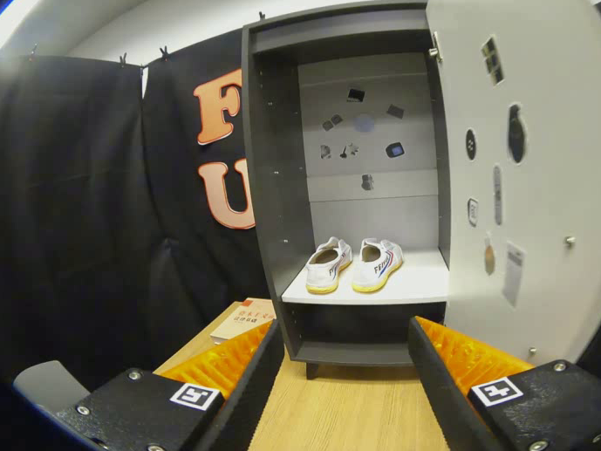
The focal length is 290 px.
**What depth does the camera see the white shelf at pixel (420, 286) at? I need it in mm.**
504mm.

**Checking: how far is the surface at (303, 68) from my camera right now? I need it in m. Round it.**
0.67m.

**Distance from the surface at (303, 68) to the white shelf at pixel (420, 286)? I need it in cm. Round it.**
69cm.

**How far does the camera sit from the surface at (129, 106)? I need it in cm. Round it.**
100cm.

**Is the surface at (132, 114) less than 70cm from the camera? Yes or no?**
No.

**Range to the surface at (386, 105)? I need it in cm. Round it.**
64cm.

